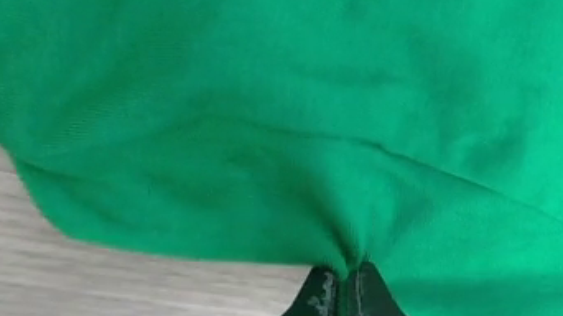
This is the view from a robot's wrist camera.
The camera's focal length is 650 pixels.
[request] How far ahead of your fingertips is the green cloth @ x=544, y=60, counting only the way the gripper faces? Answer in a sentence.
[reply] To be level with the green cloth, the gripper must still advance 3.7 centimetres.
[request] What's the horizontal offset of the green cloth from the tool tip in this view? Answer in a sentence.
[reply] The sideways correction needed to align the end effector with the green cloth is 4.6 centimetres to the right.
